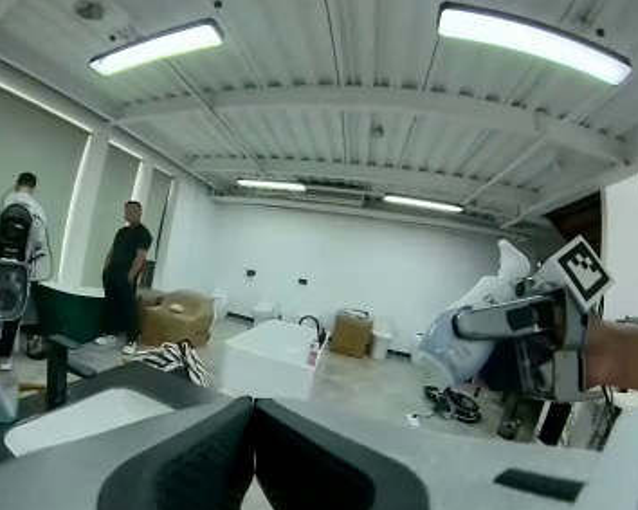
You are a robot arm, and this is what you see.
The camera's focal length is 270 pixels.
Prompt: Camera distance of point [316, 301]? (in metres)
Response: Close to 5.009m.

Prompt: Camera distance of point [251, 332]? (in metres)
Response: Close to 2.390m.

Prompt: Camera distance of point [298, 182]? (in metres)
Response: Close to 4.308m.

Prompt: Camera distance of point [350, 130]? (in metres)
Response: Close to 3.007m.

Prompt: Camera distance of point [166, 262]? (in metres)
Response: Close to 4.084m.

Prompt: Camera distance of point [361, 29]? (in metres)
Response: Close to 1.579m.

